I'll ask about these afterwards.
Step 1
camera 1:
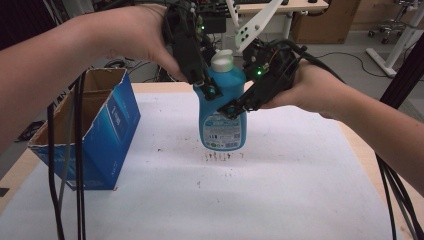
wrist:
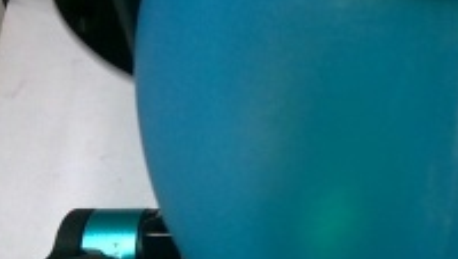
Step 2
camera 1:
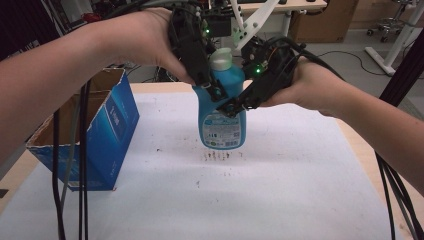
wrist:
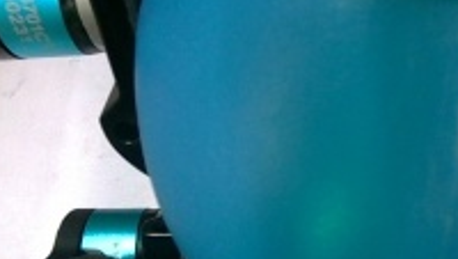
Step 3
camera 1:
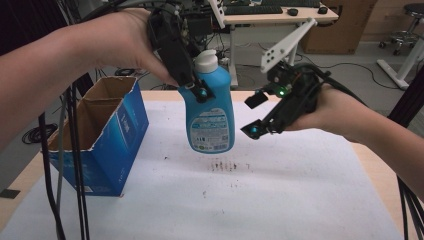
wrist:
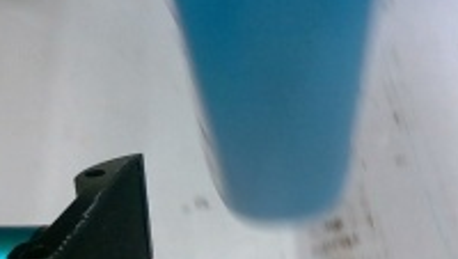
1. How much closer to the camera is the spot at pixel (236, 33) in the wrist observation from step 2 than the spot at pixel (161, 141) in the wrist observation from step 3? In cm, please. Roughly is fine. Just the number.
28
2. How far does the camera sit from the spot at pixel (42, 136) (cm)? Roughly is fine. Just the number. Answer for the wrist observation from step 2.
34
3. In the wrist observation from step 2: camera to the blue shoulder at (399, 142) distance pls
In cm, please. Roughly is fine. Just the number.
4
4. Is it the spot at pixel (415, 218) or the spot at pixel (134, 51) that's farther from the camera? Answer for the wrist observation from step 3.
spot at pixel (134, 51)
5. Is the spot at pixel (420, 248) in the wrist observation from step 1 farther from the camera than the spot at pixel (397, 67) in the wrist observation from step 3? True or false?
False
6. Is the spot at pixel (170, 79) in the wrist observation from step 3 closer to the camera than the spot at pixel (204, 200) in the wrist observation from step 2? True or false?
False
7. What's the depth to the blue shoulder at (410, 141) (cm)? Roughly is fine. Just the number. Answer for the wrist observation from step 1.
4
